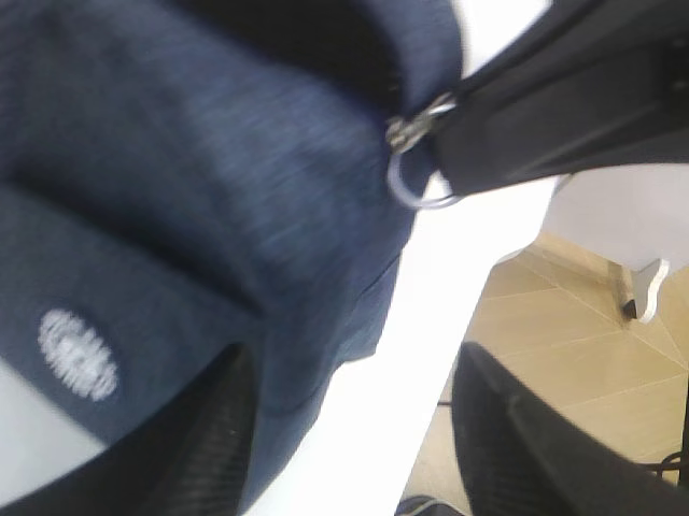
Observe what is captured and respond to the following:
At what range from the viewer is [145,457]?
0.074 metres

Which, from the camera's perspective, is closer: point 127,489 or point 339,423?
point 127,489

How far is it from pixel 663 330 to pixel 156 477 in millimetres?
1547

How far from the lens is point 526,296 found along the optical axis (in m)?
1.289

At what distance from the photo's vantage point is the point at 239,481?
105 millimetres

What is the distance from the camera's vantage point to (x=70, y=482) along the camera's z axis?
2.65 inches

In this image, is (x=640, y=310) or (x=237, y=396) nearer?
(x=237, y=396)

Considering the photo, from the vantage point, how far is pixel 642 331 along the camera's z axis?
133.3 centimetres

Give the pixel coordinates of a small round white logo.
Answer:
(79, 353)

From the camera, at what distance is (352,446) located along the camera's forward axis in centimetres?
29.0

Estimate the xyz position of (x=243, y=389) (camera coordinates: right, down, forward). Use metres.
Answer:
(-0.020, 0.029, 0.105)

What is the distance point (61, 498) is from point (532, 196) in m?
0.433

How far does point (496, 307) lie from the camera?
4.073 ft

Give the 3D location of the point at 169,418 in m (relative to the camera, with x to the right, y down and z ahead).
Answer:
(-0.028, 0.028, 0.084)

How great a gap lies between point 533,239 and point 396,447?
0.686 feet

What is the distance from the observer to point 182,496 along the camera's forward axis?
0.070 meters

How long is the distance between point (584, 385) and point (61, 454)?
46.62 inches

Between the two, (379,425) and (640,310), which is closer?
(379,425)
